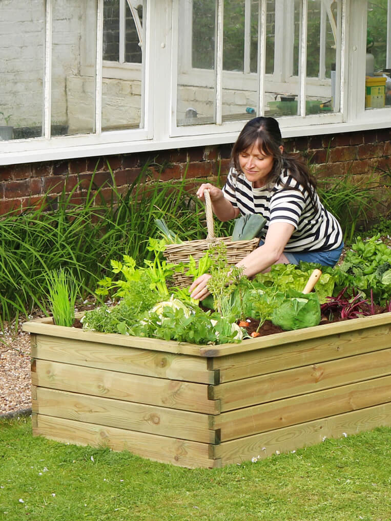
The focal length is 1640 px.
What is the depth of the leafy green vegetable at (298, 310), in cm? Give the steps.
Endpoints: (270, 315), (321, 315)
True span ≈ 21.7 cm
Apparent span = 321 - 270 = 51 px
Distance from the camera = focal length · true span / apparent span = 1640 · 21.7 / 51 = 697.8 cm
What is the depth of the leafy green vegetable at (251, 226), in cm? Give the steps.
Endpoints: (233, 227), (264, 226)
True span ≈ 14.8 cm
Apparent span = √((264 - 233)² + (227 - 226)²) = 31 px
Distance from the camera = focal length · true span / apparent span = 1640 · 14.8 / 31 = 783.0 cm
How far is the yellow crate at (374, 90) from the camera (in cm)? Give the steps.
Endpoints: (375, 76), (375, 108)
True span ≈ 29.5 cm
Apparent span = 108 - 76 = 32 px
Distance from the camera = focal length · true span / apparent span = 1640 · 29.5 / 32 = 1511.9 cm
